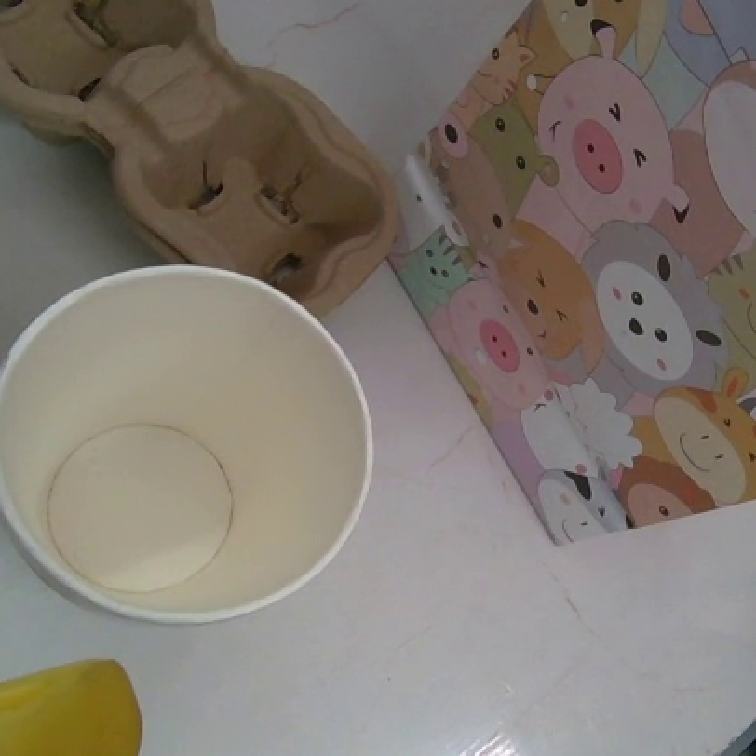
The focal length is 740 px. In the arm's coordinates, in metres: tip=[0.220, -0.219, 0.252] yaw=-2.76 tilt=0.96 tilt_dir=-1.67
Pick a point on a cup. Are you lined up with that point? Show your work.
Cup: at (179, 429)
Where the gripper would land if it went straight down: (166, 700)
Error right in the picture ≈ -0.016 m
Error up in the picture ≈ 0.095 m
Picture right, in the arm's axes = (cos(yaw), sin(yaw)) = (cos(-2.76), sin(-2.76)) = (-0.928, -0.372)
Picture up, in the arm's axes = (-sin(yaw), cos(yaw)) = (0.372, -0.928)
Move = error right · picture right + error up · picture up = -0.016 · (-0.928, -0.372) + 0.095 · (0.372, -0.928) = (0.050, -0.082) m
Goal = tip + move = (0.220, -0.219) + (0.050, -0.082) = (0.270, -0.301) m
Distance to move = √(0.050² + (-0.082)²) = 0.096 m
Lined up (within 0.02 m)? 0.096 ≥ 0.02, so no
